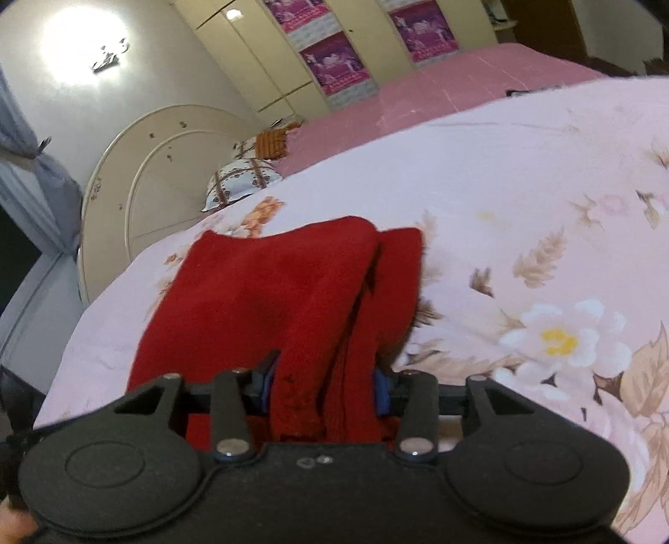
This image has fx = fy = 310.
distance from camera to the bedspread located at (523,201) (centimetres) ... 19
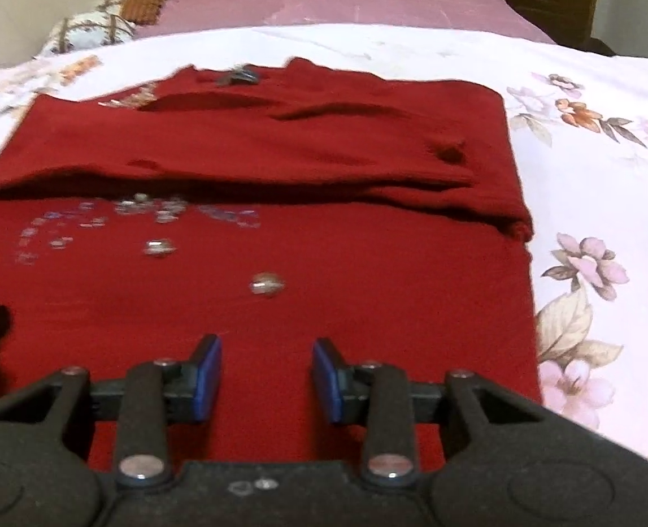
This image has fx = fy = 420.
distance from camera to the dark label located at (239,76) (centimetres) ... 37
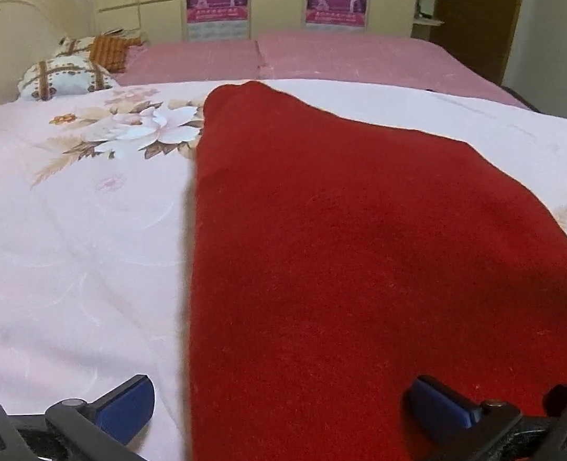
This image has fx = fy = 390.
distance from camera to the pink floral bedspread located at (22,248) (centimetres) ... 22
